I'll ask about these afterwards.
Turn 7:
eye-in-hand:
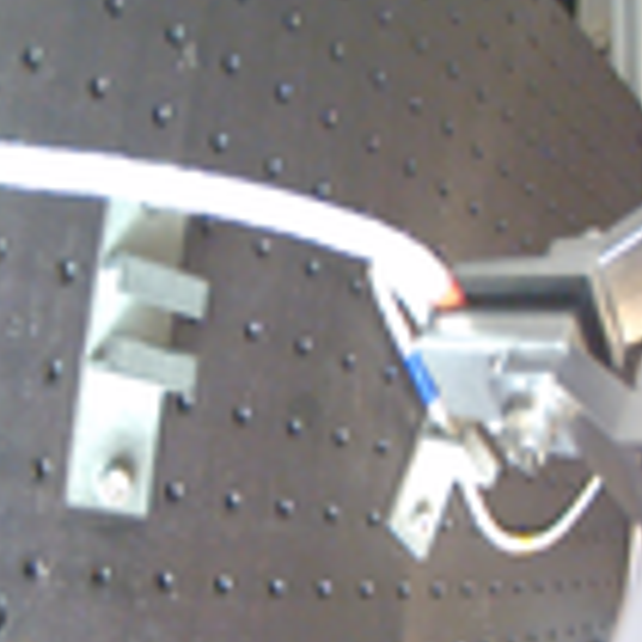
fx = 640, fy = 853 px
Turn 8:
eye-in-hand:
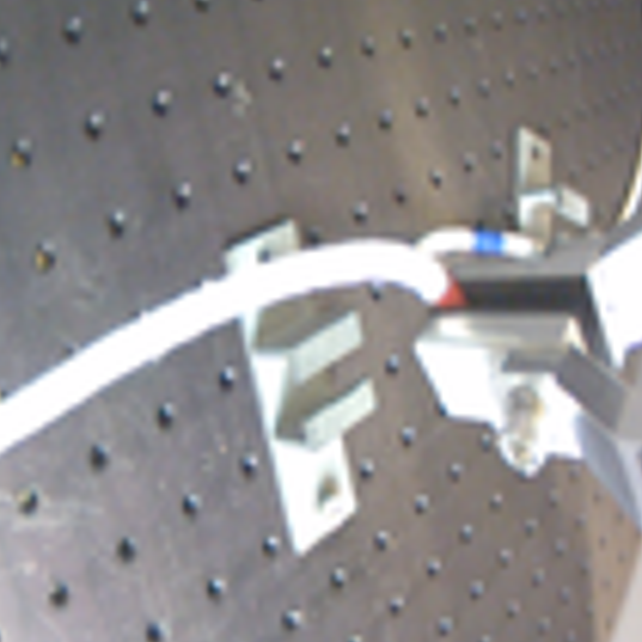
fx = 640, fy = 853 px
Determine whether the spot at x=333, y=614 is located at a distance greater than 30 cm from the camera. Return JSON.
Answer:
{"estimate": false}
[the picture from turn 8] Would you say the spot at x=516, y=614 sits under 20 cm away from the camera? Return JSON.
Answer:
{"estimate": false}
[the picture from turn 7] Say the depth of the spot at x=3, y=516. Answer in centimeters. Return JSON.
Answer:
{"estimate_cm": 18}
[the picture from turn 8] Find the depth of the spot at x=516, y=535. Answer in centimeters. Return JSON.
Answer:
{"estimate_cm": 32}
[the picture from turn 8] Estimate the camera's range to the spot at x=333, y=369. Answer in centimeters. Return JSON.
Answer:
{"estimate_cm": 24}
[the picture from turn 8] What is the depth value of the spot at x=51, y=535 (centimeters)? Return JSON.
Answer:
{"estimate_cm": 18}
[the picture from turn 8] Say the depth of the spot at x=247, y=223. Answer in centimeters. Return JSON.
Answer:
{"estimate_cm": 22}
